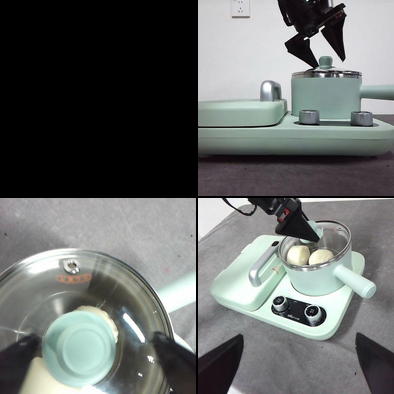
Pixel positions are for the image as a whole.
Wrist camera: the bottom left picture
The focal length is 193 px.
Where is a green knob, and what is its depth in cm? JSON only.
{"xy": [81, 347], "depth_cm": 10.5}
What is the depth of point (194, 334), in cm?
32.3
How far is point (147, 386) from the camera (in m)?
0.16
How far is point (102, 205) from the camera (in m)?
0.34
